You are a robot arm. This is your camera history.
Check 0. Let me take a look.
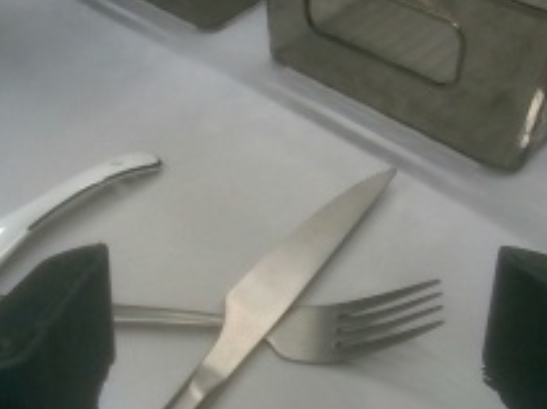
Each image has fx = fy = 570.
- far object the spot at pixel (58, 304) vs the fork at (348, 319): the fork at (348, 319)
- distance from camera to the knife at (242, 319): 206 mm
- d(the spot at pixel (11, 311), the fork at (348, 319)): 148 mm
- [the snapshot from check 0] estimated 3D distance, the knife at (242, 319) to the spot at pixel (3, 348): 145 mm
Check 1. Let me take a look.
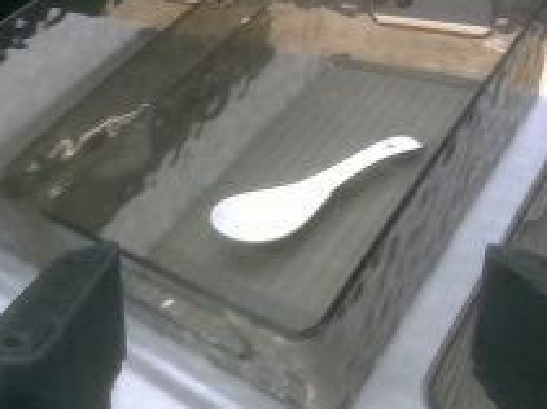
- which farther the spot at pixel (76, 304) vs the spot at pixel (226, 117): the spot at pixel (226, 117)
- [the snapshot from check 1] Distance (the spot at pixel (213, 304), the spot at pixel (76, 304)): 134 mm
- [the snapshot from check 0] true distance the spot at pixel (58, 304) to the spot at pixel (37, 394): 14 mm
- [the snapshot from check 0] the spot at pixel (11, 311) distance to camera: 73 mm
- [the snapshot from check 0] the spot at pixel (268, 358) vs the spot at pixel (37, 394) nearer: the spot at pixel (37, 394)
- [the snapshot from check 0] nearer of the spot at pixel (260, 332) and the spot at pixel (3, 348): the spot at pixel (3, 348)
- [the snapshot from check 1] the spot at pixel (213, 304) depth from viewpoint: 205 mm
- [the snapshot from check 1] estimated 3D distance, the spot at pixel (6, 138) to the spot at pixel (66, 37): 98 mm
